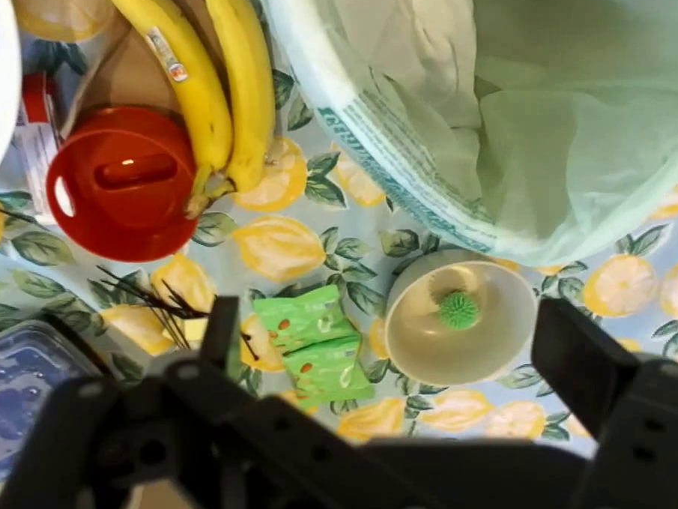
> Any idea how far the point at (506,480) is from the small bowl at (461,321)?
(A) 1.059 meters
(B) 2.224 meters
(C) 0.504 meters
C
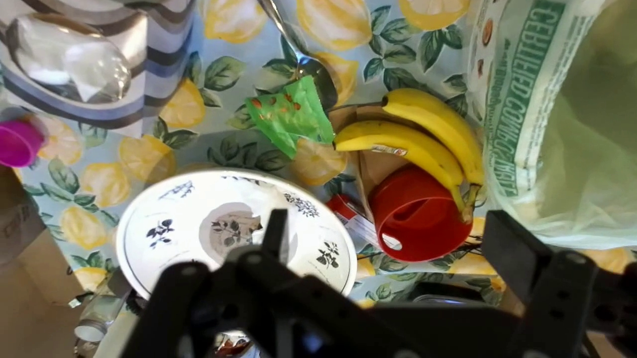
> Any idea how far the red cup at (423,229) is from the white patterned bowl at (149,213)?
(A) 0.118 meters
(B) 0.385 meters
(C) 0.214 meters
B
